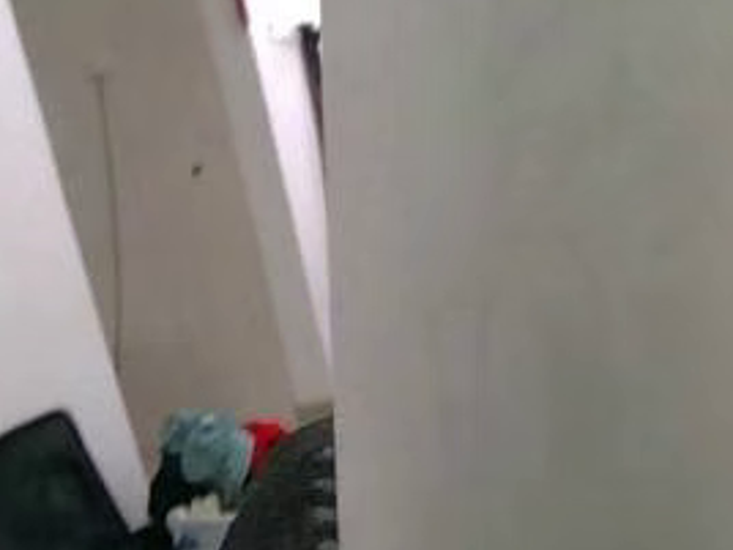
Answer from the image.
1. Estimate the distance from the camera to the tube at (638, 433). [cm] Number only.
5
2. How far from the camera would you say the spot at pixel (239, 548) is? [cm] Number only.
7
3. How far do you reckon the spot at pixel (345, 502) is from the tube at (638, 433)? [cm] Number only.
2
4. Along the viewing direction, how far away is the spot at pixel (575, 56)? [cm] Number only.
5
5. depth of the spot at pixel (345, 502)
[cm] Number only.
6
